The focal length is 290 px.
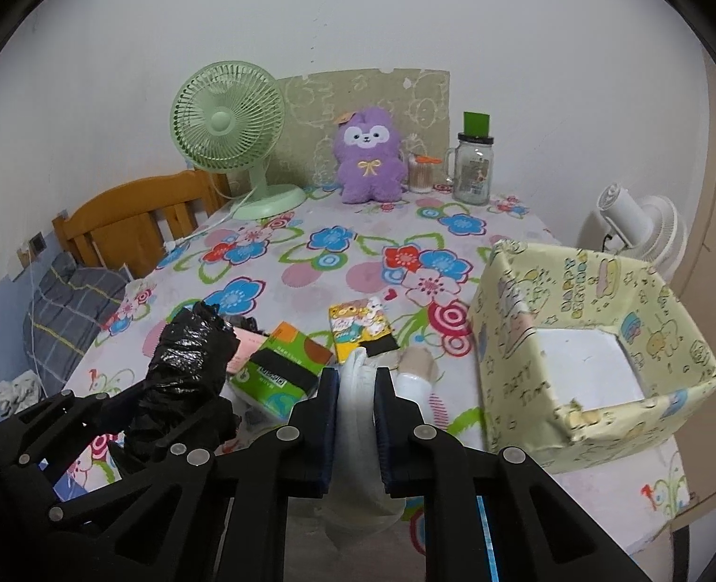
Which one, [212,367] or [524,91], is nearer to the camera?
[212,367]

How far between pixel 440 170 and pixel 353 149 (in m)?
0.223

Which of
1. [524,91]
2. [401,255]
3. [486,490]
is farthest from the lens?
[524,91]

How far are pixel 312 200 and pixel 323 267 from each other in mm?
278

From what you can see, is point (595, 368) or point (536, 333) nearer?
point (536, 333)

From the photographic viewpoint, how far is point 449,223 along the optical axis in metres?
0.465

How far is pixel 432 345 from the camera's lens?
0.856 feet

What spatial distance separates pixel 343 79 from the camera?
523mm

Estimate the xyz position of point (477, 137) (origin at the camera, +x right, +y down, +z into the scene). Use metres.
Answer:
(0.223, -0.290, 0.456)

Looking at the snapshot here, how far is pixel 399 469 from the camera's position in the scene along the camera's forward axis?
6.5 cm

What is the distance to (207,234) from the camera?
51.5cm

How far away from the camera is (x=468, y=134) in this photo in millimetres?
465

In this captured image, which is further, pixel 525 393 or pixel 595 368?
pixel 595 368

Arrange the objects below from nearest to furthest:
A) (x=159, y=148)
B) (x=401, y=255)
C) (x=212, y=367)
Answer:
(x=212, y=367)
(x=401, y=255)
(x=159, y=148)

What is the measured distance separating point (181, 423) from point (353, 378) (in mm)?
84

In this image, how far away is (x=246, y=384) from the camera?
7.64 inches

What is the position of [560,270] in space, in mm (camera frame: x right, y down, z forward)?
(174, -19, 205)

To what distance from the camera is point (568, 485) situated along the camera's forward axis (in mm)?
132

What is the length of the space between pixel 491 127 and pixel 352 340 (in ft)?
2.031

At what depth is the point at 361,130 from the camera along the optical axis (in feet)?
1.735

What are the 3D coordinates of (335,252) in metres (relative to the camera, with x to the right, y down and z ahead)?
(-0.032, -0.054, 0.407)

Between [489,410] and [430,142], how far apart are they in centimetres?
60.5

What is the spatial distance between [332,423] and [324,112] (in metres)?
0.670
